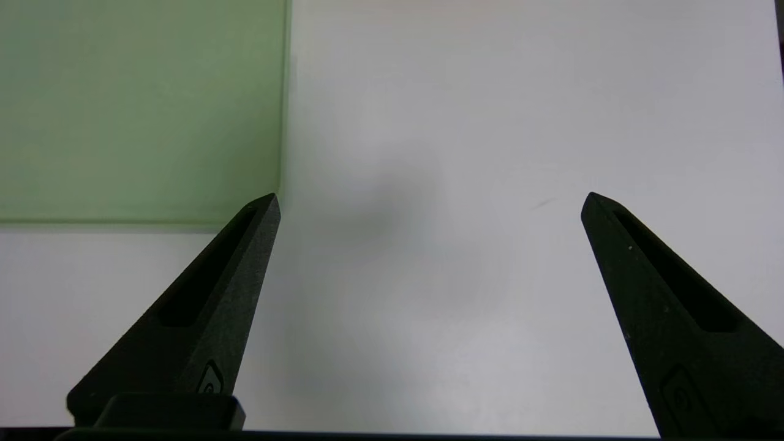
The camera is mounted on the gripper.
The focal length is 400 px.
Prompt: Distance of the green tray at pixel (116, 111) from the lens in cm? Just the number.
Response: 31.0

